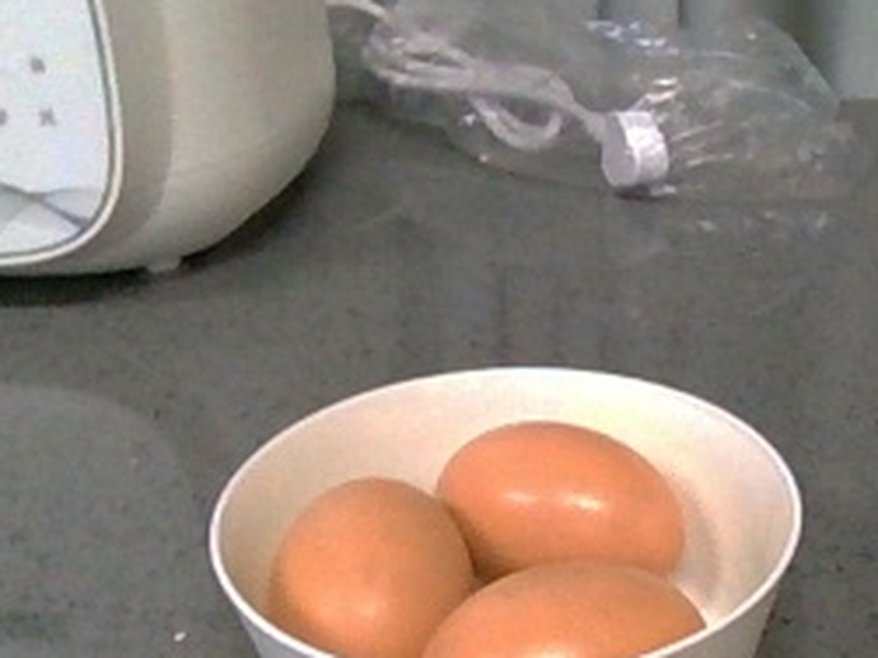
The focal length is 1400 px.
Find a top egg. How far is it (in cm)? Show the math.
Pixel: (540, 495)
Endpoints: (442, 500), (673, 495)
Apparent size = √((673 − 442)² + (500 − 495)²) = 231 px
Real size ≈ 5.0 cm
Depth = focal length × real size / apparent size = 1400 × 5.0 / 231 = 30.3 cm
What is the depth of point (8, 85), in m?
0.43
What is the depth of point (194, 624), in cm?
32.8
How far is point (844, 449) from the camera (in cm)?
39.6
